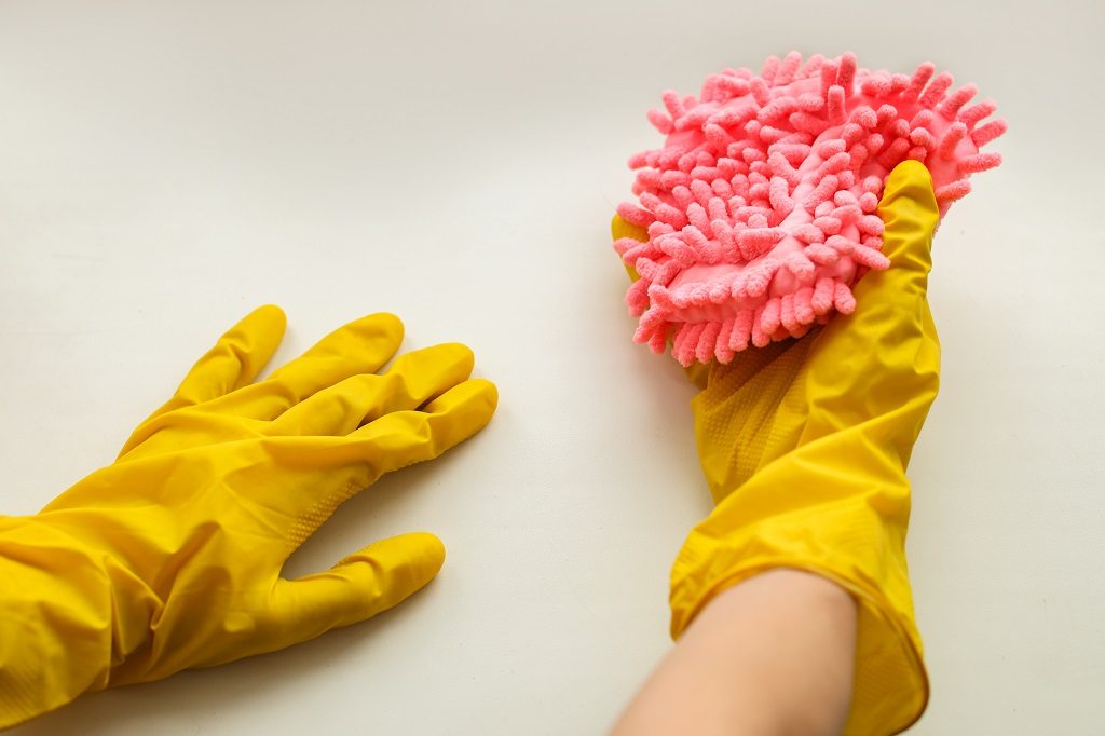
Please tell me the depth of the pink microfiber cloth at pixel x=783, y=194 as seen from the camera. 58.6 cm
